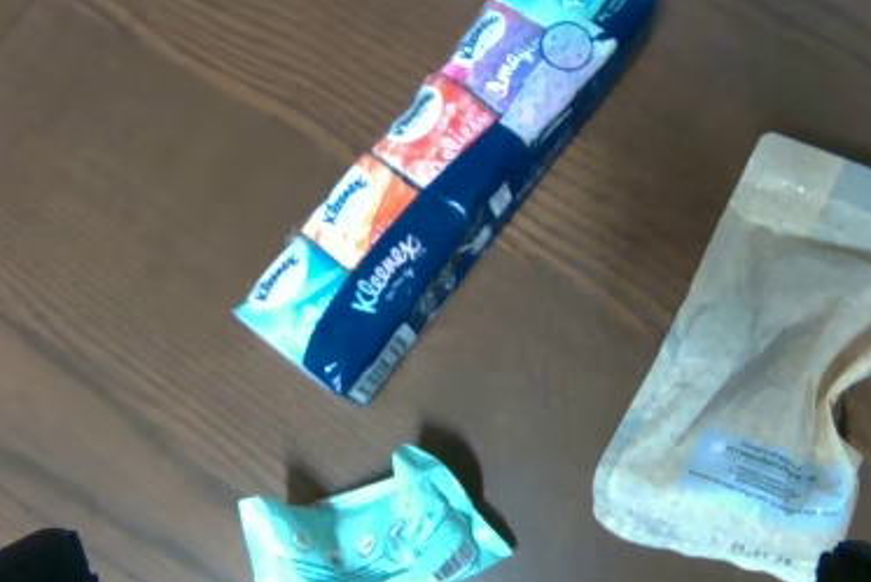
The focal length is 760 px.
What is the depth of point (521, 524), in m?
0.397
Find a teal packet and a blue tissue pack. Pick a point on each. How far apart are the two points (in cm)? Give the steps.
Teal packet: at (356, 552), depth ≈ 37.7 cm
Blue tissue pack: at (335, 314), depth ≈ 37.0 cm
Offset across the image ≈ 11.9 cm
Depth offset = 37.7 - 37.0 = 0.7 cm
Total distance = √(offset across the image² + depth offset²) = √(11.9² + 0.7²) = 11.9 cm
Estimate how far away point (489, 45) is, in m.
0.393
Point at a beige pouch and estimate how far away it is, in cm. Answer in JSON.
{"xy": [862, 279], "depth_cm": 36.6}
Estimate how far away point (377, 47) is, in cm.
46.6
